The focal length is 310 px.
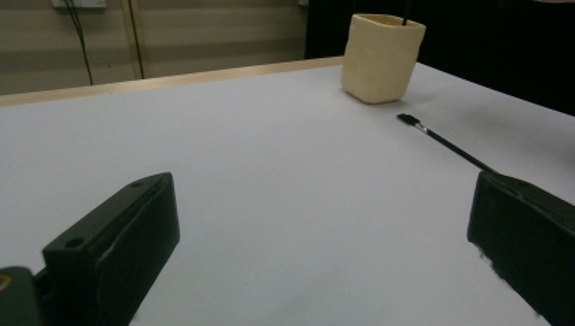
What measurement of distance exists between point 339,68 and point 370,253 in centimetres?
43.5

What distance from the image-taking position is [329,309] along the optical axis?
0.185 m

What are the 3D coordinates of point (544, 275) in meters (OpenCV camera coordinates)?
(0.057, 0.025, 0.067)

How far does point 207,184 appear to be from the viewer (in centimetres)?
27.0

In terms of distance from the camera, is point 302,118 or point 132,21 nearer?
point 302,118

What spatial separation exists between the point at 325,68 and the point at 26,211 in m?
0.484

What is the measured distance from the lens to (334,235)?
9.24 inches

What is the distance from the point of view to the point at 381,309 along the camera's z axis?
188 millimetres

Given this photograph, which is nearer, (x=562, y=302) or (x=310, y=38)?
(x=562, y=302)

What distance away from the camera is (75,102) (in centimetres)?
37.2

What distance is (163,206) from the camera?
0.082m

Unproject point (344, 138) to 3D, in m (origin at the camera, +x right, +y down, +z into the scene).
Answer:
(0.068, -0.029, 0.363)

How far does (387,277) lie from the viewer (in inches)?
8.22

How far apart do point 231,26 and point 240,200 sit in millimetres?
1557

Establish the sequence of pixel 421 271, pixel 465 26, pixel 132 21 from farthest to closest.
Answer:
pixel 132 21 → pixel 465 26 → pixel 421 271

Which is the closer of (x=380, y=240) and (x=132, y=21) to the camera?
(x=380, y=240)

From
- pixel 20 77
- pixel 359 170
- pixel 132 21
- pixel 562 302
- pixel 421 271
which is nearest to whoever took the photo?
pixel 562 302

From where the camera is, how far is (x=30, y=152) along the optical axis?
0.937ft

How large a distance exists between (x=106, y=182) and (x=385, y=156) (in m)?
0.274

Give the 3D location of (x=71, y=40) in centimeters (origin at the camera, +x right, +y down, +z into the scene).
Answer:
(-85.4, -48.5, 121.9)

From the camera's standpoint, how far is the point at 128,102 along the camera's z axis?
386mm

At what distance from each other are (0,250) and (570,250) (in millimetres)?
280

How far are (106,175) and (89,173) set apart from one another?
0.047ft
